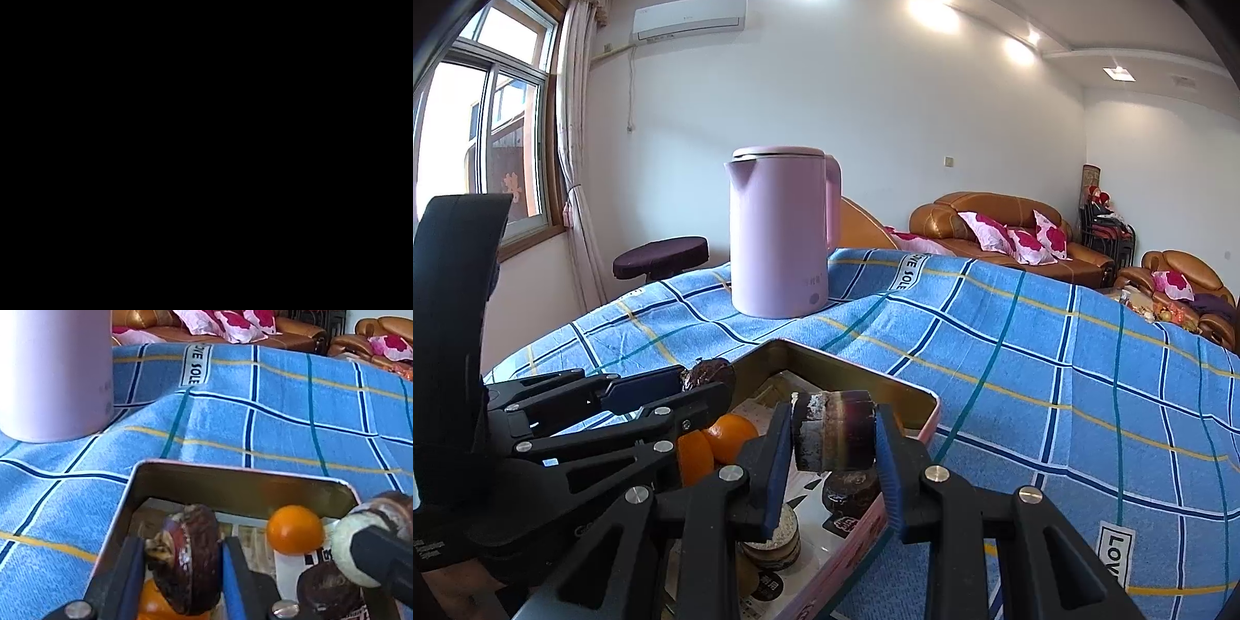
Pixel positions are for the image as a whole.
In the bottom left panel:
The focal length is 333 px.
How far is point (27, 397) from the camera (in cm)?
29.3
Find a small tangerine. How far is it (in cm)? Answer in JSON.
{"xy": [294, 529], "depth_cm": 19.7}
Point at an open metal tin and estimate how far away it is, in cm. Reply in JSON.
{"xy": [234, 480], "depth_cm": 22.1}
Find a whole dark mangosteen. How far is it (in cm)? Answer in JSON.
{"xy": [188, 562], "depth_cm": 10.8}
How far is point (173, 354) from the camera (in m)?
0.430
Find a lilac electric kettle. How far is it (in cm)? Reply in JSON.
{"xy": [52, 333], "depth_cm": 26.7}
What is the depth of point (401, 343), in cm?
272.2
